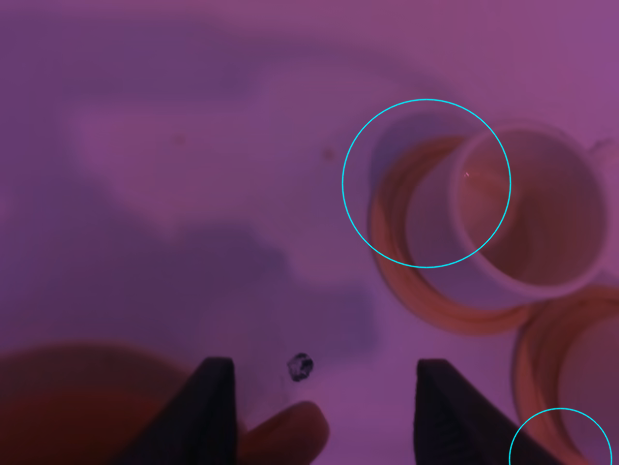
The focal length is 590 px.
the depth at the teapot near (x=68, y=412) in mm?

approx. 169 mm

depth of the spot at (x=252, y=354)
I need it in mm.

approx. 190 mm

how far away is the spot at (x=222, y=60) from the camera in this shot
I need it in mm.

approx. 212 mm

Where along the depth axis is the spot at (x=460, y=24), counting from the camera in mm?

approx. 237 mm

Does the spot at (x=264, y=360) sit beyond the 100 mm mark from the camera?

yep

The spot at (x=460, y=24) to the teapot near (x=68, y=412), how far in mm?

approx. 198 mm

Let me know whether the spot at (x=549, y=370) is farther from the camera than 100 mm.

yep

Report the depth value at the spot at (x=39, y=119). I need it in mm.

approx. 194 mm

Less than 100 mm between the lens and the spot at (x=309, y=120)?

nope

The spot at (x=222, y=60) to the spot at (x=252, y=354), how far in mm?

approx. 104 mm

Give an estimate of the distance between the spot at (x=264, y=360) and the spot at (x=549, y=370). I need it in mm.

approx. 99 mm

